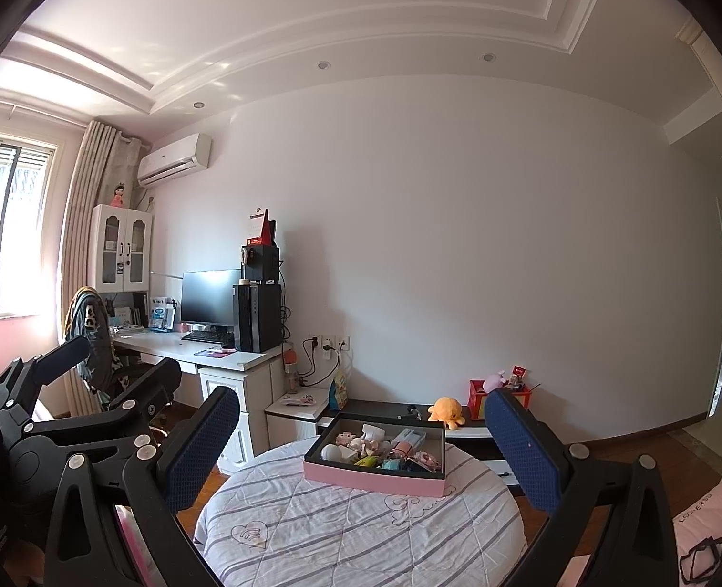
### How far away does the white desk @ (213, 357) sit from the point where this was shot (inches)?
54.1 in

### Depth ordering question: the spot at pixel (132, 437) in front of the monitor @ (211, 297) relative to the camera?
yes

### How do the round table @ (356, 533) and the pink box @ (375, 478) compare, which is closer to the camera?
the round table

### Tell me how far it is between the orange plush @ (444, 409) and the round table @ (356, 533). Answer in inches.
42.9 in

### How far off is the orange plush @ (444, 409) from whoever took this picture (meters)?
1.344 m

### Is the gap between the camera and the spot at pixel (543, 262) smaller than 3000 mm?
yes

